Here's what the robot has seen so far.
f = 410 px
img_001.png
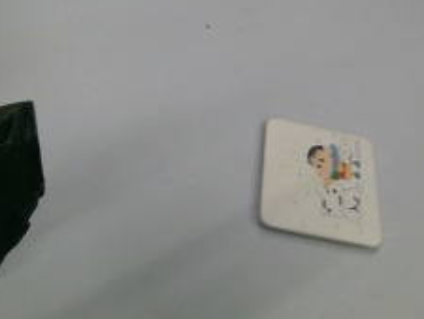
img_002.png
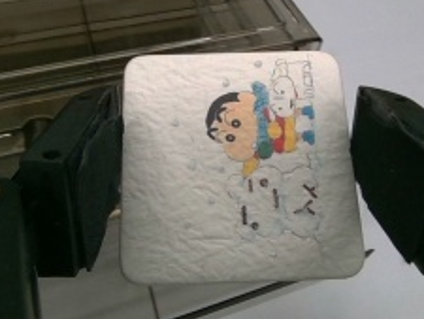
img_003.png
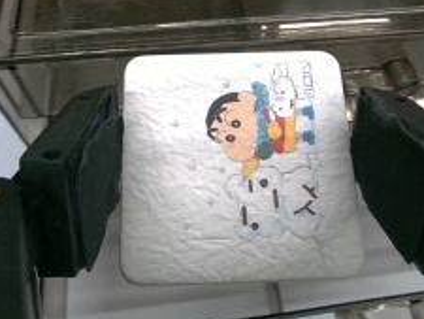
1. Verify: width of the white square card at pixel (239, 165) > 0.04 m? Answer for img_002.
yes
